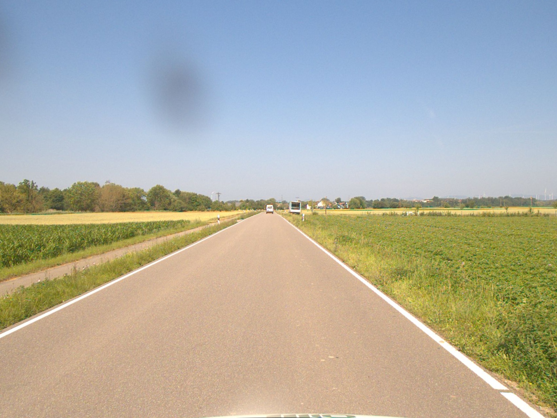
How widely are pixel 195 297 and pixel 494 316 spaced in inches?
197

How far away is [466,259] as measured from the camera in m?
17.8

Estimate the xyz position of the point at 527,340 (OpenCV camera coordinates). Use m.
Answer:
(2.44, 1.23, 5.52)

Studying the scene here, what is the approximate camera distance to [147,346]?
253 inches

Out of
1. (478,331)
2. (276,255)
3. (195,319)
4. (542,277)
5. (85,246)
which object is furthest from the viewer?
(85,246)

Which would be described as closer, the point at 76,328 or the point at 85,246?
the point at 76,328

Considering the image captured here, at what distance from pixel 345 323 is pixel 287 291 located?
3.00 metres

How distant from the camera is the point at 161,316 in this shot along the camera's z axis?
8221mm

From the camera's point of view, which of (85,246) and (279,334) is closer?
(279,334)

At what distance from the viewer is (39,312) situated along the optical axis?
9294 millimetres

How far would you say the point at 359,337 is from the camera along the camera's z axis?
6.80m

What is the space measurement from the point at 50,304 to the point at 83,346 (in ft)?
11.1

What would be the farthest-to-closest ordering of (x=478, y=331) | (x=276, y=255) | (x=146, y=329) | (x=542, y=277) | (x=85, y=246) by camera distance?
(x=85, y=246) > (x=276, y=255) > (x=542, y=277) > (x=146, y=329) > (x=478, y=331)

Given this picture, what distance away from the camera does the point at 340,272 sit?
13.4 metres

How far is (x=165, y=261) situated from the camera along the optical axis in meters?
17.4

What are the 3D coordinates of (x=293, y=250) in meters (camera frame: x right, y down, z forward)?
(0.55, 1.42, 19.83)

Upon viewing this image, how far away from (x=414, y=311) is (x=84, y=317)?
16.3ft

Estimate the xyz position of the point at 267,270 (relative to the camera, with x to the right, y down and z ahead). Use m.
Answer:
(-0.28, 1.43, 13.62)

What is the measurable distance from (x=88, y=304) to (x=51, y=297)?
32.5 inches

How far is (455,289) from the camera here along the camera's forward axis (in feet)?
31.2

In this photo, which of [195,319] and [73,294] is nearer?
[195,319]

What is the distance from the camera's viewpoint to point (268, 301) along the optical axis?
928 cm

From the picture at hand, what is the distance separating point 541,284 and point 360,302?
4945 mm
